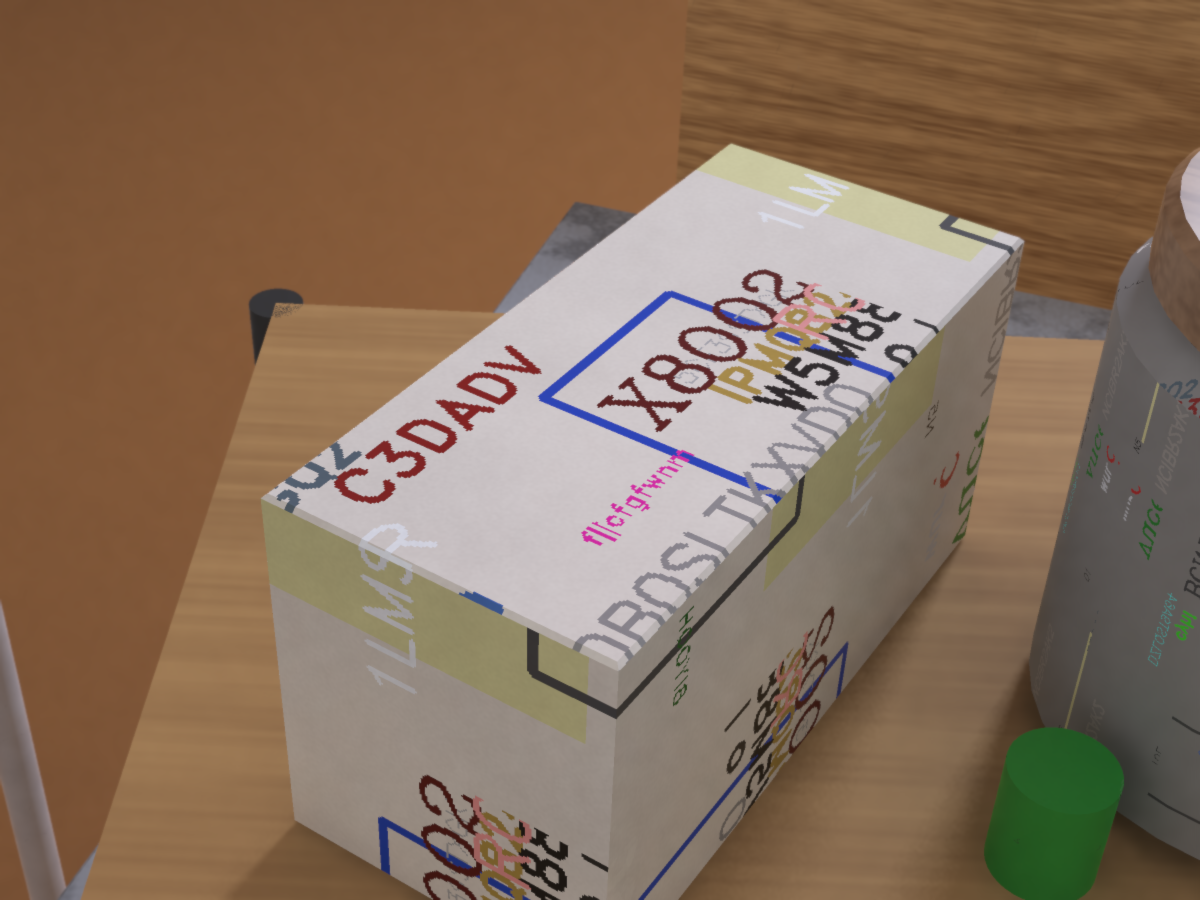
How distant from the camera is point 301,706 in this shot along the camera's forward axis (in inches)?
11.37

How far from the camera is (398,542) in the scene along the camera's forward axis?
0.258 meters

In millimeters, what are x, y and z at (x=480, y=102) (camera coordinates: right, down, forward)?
(-175, -507, 2628)

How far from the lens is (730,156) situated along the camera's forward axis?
0.353 metres

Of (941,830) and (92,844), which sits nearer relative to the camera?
(941,830)

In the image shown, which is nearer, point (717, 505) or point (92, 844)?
point (717, 505)

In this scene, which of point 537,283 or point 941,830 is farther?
point 537,283

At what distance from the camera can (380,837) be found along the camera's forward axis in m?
0.296

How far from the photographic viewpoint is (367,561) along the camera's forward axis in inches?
10.18

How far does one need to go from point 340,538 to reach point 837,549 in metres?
0.089

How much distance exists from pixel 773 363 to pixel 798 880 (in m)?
0.087

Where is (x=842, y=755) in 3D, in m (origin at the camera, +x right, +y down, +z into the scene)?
(0.044, 0.055, 0.326)

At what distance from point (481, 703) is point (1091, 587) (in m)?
0.108

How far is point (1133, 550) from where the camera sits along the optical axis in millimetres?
287

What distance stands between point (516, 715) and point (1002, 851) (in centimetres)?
9.4

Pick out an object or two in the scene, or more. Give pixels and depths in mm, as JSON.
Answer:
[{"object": "box", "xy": [634, 536], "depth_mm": 260}]

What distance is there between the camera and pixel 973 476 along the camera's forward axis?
0.364 meters

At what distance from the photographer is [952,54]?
116.4 cm
